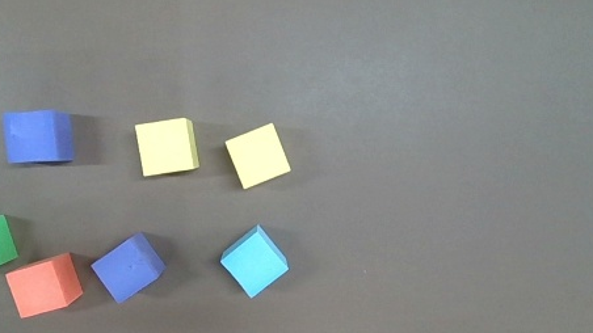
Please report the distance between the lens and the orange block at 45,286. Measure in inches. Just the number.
24.7
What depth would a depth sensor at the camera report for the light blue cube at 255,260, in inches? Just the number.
24.5
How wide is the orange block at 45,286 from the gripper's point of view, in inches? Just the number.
3.1
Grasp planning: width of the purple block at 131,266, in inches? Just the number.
2.8
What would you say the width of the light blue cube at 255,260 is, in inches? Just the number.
2.5
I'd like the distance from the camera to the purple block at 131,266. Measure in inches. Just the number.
24.6
